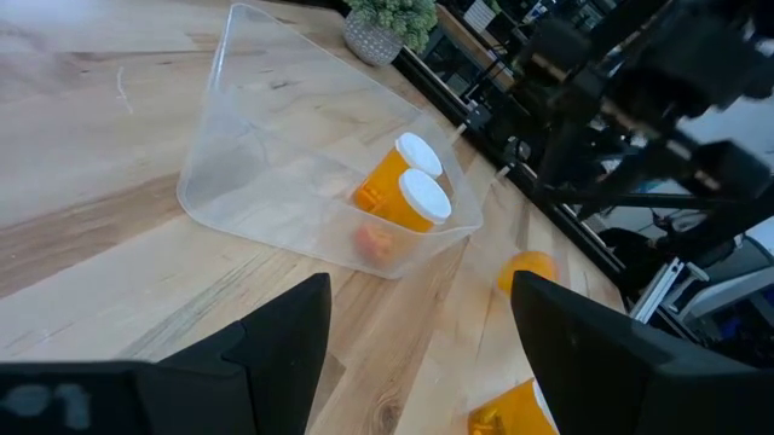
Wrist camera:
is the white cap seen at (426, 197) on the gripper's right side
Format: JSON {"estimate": true}
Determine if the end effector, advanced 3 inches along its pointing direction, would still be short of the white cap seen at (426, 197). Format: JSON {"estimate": true}
